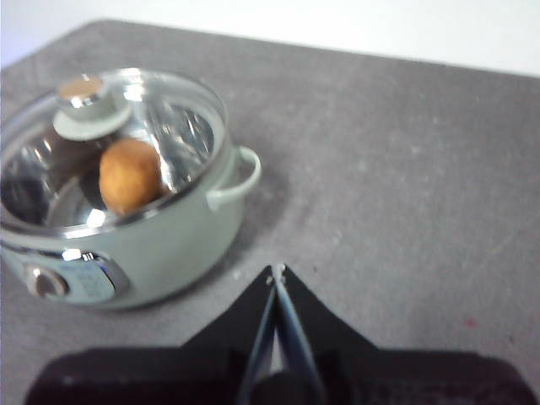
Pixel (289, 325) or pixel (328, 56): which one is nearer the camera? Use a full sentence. Measured from the camera, the closer of pixel (289, 325) and pixel (328, 56) is pixel (289, 325).
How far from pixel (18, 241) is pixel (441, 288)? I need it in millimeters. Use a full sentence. Pixel (441, 288) and pixel (18, 241) sit about 392 millimetres from each other.
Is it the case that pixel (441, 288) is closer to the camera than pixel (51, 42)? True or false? True
